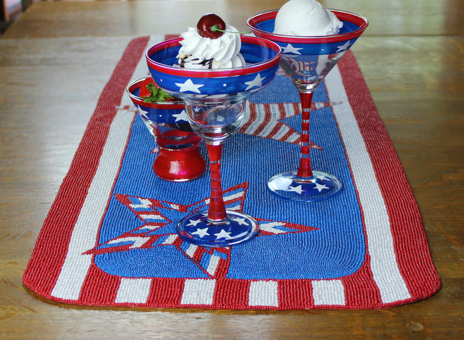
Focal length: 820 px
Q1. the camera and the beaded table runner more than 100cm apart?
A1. no

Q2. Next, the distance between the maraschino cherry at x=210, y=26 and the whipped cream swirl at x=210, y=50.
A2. about 2.0cm

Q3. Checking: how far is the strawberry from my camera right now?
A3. about 80.1cm

